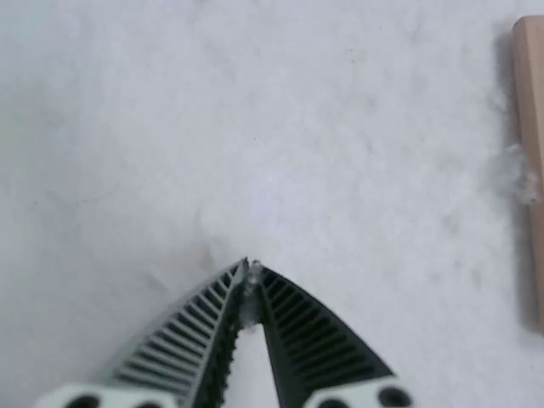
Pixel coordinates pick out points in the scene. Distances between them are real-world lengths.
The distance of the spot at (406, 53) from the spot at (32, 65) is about 5.4 inches.
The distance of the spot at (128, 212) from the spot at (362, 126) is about 3.5 inches.
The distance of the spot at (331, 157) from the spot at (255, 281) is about 2.0 inches.
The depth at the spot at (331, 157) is 5.4 inches.
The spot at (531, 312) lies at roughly 5.1 inches from the camera.
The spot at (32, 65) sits 5.6 inches from the camera.
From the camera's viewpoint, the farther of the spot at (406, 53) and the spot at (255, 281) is the spot at (406, 53).
